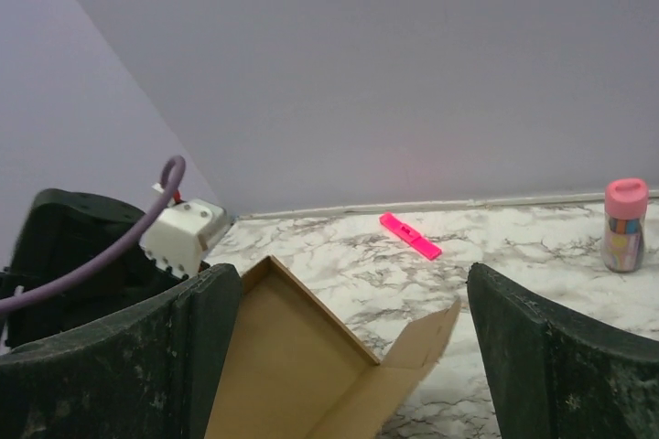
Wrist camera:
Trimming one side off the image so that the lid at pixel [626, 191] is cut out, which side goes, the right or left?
Right
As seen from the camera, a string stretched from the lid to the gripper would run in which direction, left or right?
Left
